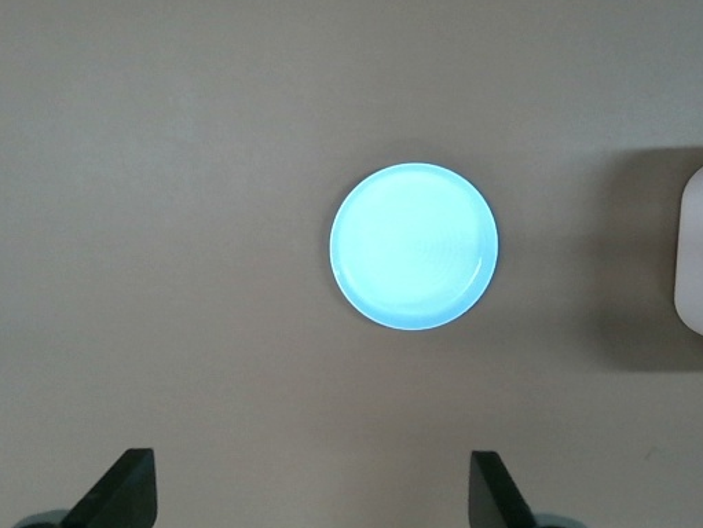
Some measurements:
Is the spot at x=13, y=475 more distant from the camera than 100 cm? (yes/no) no
Find the distance between the spot at x=44, y=376 and the camera. Roughly is fine. Reply in plain English. About 63 cm from the camera.
Guess how far the spot at x=219, y=393 is from the lens. Roughly is fine. Reply in plain English. 63 cm, roughly.
